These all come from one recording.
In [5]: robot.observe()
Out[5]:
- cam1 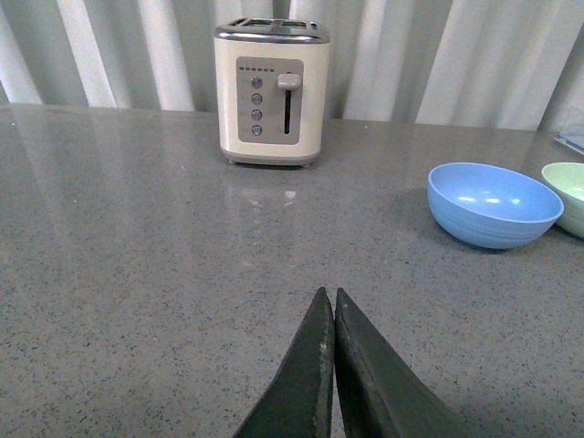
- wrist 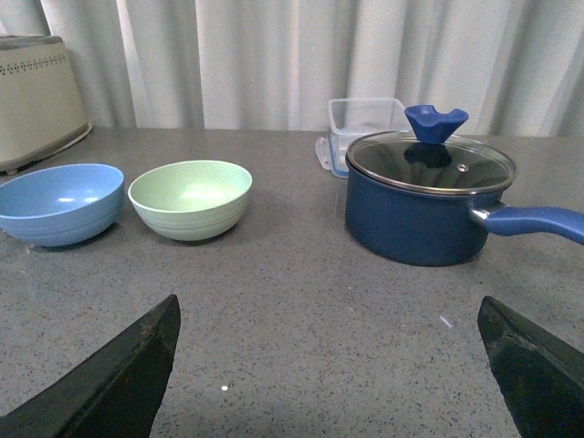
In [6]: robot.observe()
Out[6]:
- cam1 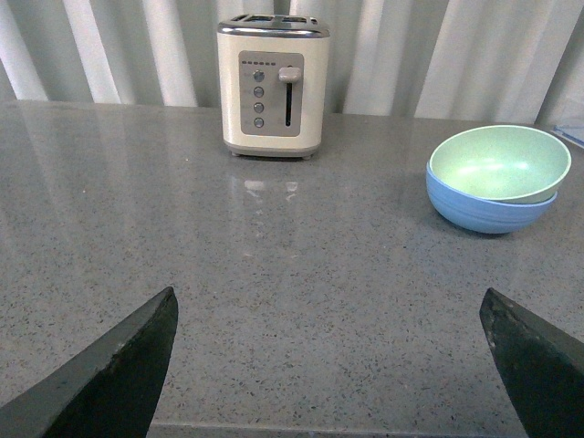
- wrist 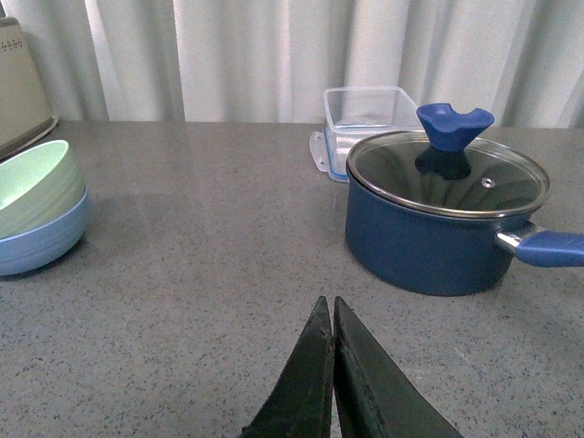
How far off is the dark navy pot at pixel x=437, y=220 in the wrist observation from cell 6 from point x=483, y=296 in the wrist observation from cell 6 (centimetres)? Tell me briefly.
Roughly 10.1cm in a straight line.

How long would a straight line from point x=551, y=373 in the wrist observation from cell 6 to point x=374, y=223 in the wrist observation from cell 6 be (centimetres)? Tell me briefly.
The distance is about 16.3cm.

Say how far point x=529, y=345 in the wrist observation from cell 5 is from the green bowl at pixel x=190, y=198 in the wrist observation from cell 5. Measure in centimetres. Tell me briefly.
That's roughly 42.8cm.

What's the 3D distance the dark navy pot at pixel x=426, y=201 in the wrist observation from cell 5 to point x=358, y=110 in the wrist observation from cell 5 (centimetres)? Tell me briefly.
Approximately 45.1cm.

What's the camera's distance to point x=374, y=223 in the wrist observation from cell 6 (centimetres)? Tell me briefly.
Roughly 31.9cm.

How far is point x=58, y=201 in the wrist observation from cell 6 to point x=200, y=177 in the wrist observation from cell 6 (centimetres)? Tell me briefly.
Looks like 22.2cm.

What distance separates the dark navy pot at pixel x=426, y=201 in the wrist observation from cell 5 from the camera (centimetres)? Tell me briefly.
Close to 32.2cm.

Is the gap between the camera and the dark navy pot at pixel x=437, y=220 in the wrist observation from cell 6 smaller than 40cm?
yes

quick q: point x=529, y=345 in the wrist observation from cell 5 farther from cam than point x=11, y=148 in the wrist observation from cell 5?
no

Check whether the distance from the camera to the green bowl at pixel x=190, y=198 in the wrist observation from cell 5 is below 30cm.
no

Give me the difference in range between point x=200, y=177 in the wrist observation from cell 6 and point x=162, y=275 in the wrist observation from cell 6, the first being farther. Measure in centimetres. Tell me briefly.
Point x=200, y=177 in the wrist observation from cell 6 is 17.8cm farther back.

